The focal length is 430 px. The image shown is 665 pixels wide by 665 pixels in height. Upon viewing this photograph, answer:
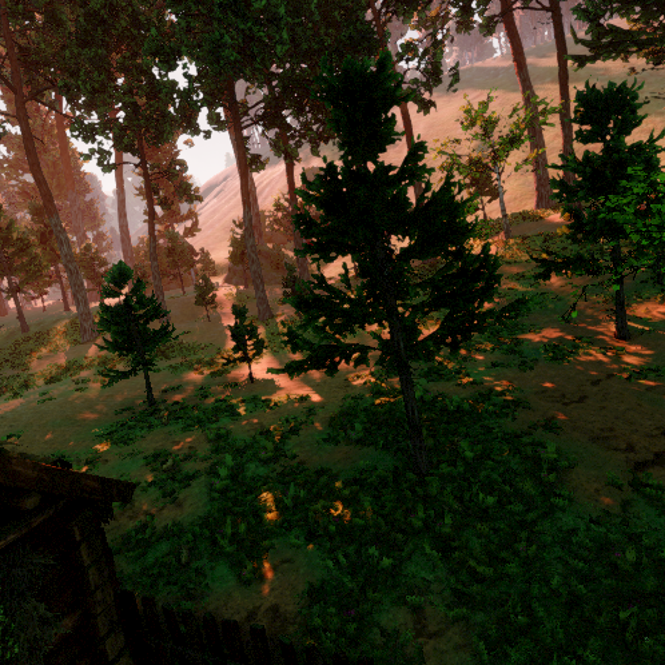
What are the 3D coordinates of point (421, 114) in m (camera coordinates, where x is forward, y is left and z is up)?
(69.57, -14.59, 36.48)

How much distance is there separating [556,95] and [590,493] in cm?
6379

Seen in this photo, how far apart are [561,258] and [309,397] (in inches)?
403

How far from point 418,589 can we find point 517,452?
400 cm

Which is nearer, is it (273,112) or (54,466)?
(54,466)

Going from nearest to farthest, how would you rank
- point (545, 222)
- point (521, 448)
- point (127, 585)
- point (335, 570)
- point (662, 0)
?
point (335, 570), point (127, 585), point (521, 448), point (662, 0), point (545, 222)

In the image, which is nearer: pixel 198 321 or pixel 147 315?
pixel 147 315

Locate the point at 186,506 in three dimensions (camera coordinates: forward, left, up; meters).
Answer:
(10.77, 3.67, -4.29)

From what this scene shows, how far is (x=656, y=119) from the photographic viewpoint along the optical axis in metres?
44.0

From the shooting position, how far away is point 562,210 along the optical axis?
55.8 ft

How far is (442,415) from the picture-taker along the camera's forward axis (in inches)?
483

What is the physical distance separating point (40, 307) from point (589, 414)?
2430 inches

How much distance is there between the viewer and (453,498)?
8913 mm

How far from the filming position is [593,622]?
6588mm

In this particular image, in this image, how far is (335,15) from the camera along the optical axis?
81.9 feet

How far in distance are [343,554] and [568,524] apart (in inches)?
158

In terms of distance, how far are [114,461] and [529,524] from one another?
1195 centimetres

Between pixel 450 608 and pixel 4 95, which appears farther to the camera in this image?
pixel 4 95

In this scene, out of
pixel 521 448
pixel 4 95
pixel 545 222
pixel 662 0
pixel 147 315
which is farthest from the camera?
pixel 4 95

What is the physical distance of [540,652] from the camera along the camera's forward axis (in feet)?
20.6

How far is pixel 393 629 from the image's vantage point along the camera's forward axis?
7087 mm

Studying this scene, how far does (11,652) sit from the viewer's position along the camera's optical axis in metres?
5.21

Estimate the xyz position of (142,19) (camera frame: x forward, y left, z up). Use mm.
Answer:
(24084, 11811, 19412)
